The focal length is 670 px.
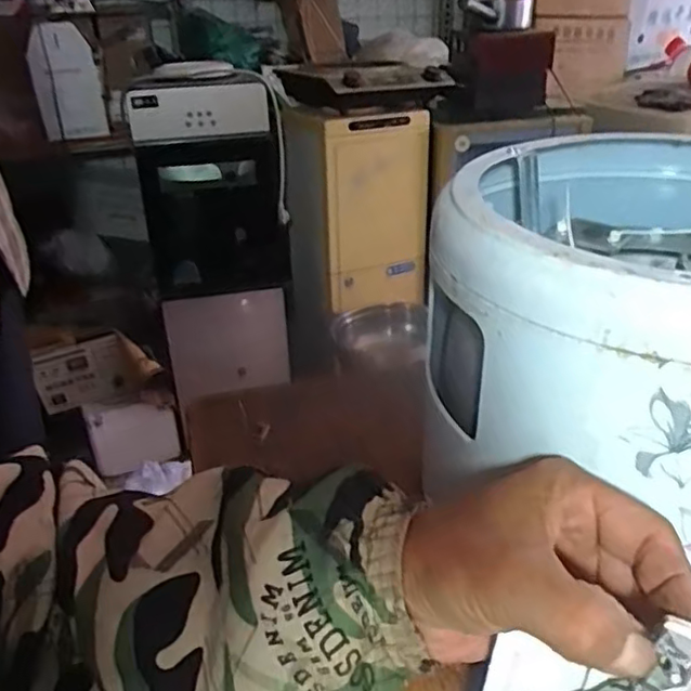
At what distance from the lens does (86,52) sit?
1.657 m

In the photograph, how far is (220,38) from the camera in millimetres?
1850

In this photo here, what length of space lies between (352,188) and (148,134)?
20.37 inches

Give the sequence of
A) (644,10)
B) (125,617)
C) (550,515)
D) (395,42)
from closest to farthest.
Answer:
1. (550,515)
2. (125,617)
3. (395,42)
4. (644,10)

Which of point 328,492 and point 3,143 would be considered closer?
point 328,492

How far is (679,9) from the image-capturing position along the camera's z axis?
2283mm

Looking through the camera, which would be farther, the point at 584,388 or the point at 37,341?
the point at 37,341

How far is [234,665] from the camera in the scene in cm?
27.5

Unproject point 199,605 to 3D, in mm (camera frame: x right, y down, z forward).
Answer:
(-68, 122, 312)

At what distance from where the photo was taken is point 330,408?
0.544 meters

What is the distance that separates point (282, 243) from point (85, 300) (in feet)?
2.323

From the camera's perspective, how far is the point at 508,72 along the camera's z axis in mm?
1807

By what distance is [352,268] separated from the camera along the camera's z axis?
1.722m

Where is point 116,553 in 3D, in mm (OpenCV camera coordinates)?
(-111, 101, 322)

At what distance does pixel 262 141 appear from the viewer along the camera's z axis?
1.449 metres

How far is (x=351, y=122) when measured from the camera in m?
1.574

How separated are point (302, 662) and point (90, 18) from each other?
1801 millimetres

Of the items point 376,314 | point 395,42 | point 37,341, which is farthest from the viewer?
point 395,42

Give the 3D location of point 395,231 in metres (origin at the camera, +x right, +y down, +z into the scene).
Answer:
(0.132, -0.299, 1.743)

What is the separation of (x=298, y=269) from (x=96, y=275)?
614mm

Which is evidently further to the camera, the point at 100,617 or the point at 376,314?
the point at 376,314

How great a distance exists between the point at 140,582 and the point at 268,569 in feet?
0.254

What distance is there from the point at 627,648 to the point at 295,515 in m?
0.132
